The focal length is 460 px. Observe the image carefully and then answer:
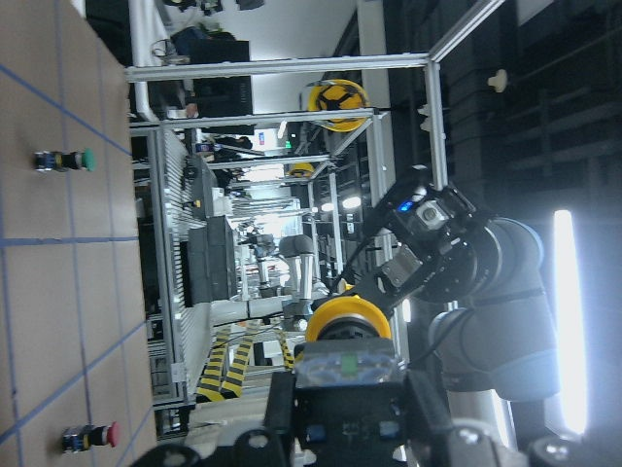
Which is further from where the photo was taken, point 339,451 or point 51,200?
point 51,200

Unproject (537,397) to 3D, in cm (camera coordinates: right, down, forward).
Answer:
(25.0, 18.8, 51.8)

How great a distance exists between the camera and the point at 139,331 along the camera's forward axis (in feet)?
3.809

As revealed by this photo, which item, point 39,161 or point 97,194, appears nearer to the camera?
point 39,161

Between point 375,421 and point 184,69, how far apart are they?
4.223ft

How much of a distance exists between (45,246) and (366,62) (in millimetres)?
1055

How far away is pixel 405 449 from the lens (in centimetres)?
14.1

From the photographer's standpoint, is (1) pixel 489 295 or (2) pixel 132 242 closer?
(1) pixel 489 295

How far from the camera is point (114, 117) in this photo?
3.701 feet

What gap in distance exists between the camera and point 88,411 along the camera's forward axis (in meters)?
0.783

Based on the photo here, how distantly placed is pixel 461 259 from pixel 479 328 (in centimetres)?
17.9

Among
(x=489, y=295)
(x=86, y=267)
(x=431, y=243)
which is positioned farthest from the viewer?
(x=86, y=267)

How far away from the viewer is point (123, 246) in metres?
1.108

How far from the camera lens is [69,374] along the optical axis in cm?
71.5

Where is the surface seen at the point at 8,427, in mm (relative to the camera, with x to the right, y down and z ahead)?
(-362, 227, 526)

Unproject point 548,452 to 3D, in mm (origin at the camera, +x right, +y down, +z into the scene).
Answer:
(52, 50, 103)

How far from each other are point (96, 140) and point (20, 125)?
0.333 meters

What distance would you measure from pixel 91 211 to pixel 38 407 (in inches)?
16.64

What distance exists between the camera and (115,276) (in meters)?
1.013

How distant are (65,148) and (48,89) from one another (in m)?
0.103

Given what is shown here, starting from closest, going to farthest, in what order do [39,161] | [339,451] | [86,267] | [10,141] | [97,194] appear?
1. [339,451]
2. [10,141]
3. [39,161]
4. [86,267]
5. [97,194]

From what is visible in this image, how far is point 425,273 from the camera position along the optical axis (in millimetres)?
366

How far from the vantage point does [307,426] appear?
0.451ft
